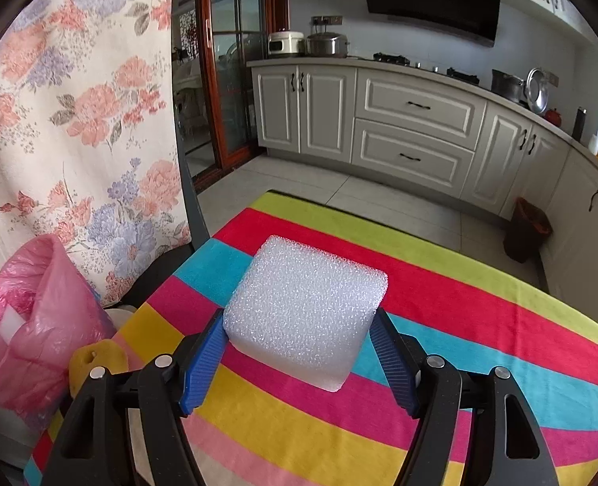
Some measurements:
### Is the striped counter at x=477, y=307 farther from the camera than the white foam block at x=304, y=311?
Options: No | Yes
Yes

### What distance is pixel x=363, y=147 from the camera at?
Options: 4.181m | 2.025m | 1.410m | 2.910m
1.410m

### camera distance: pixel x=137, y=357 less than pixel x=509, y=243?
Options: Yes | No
Yes

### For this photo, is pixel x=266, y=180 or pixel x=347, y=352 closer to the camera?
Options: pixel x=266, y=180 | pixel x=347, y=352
pixel x=347, y=352

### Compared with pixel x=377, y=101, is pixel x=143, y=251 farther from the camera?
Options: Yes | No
No

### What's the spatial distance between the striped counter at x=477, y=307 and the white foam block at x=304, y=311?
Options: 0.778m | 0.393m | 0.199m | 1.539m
0.199m

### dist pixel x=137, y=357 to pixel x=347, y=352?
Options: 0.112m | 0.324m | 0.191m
0.191m

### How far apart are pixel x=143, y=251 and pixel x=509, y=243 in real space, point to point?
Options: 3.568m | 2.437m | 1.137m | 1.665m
1.665m

